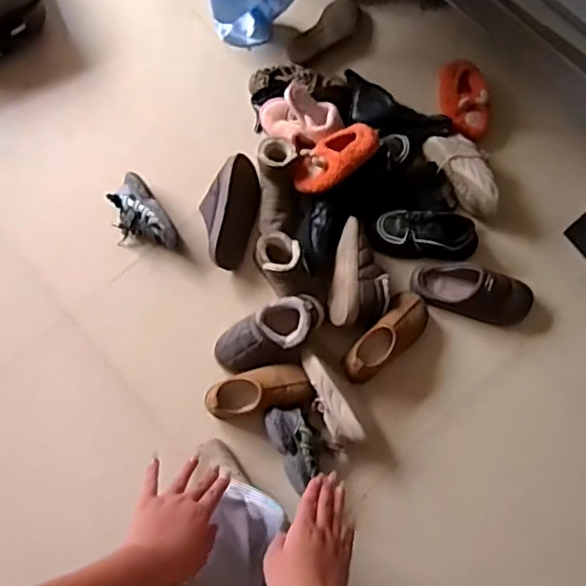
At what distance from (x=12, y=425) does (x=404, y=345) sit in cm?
104.2

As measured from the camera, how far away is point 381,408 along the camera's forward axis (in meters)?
1.479

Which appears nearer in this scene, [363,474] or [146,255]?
[363,474]

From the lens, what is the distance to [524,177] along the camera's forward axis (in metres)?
1.567

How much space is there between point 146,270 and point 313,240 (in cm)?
43.6

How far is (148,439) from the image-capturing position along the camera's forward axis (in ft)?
5.129

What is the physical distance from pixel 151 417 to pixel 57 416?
0.833ft

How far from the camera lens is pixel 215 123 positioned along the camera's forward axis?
1867mm

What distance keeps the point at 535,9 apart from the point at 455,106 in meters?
0.330

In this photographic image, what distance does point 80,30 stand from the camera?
1745 mm

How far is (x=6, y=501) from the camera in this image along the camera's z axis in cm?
154.1

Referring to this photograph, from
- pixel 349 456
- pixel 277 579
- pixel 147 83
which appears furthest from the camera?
pixel 147 83

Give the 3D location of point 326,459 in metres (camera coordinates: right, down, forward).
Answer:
(0.076, 0.385, 1.351)

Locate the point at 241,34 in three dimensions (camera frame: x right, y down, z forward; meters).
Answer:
(-0.144, -0.725, 1.643)

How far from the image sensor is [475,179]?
145.8 centimetres

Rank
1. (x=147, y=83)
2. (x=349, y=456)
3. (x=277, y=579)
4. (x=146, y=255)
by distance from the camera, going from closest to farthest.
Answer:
1. (x=277, y=579)
2. (x=349, y=456)
3. (x=146, y=255)
4. (x=147, y=83)

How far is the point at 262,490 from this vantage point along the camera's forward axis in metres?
1.296

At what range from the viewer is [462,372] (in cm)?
146.8

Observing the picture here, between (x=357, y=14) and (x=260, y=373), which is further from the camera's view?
(x=357, y=14)

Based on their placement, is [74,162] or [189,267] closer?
[189,267]

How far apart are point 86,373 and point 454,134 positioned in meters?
1.160

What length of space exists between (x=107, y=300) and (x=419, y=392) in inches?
32.56

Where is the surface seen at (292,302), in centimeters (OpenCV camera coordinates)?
(-0.1, 2.3, 133.1)
